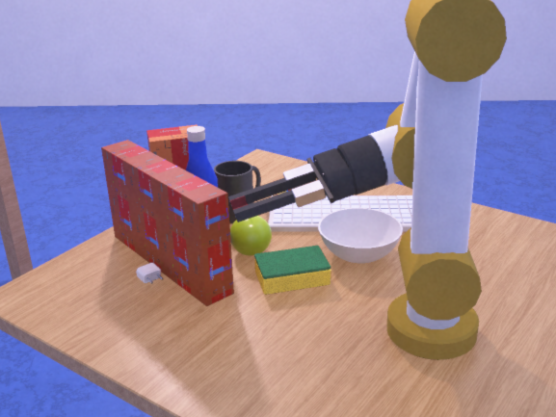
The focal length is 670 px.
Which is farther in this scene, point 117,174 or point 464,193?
point 117,174

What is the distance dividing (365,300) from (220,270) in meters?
0.237

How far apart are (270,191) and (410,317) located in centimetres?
27.2

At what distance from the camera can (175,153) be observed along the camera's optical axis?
127.9cm

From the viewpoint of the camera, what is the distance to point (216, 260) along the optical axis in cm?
104.2

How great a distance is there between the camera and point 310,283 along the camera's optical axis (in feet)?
3.606

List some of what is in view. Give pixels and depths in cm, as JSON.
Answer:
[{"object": "plug", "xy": [148, 273], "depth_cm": 112.1}, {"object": "sponge", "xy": [292, 270], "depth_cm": 108.7}, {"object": "bowl", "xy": [359, 234], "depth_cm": 123.5}, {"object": "box", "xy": [171, 220], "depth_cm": 106.4}]

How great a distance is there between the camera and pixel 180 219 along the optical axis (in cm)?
103.7

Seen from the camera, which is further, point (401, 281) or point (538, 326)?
point (401, 281)

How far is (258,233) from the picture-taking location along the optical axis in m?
1.163

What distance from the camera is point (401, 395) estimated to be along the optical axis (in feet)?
2.883

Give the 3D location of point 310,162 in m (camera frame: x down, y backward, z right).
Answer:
(-0.066, -0.956, 0.047)

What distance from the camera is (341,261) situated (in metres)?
1.176

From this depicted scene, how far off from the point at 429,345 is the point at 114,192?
617mm

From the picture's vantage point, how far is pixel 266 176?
4.931 feet

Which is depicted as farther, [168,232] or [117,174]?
[117,174]

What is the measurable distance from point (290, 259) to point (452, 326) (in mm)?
293

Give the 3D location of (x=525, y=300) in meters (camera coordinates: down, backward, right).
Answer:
(0.146, -1.059, 0.391)
